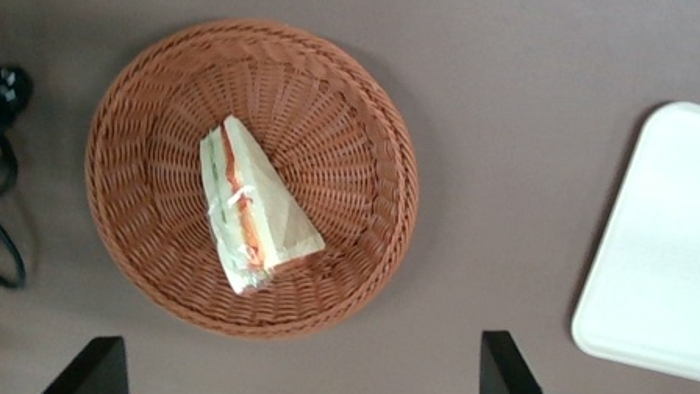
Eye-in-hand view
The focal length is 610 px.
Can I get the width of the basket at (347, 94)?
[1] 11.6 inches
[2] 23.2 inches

1

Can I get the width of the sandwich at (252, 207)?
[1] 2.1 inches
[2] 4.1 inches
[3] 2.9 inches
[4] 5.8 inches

3

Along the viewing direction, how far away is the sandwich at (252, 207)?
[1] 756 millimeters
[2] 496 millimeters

2

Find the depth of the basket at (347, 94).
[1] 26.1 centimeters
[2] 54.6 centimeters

2

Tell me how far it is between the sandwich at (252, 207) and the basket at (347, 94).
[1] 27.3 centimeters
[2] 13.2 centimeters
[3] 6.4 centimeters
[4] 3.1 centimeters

2

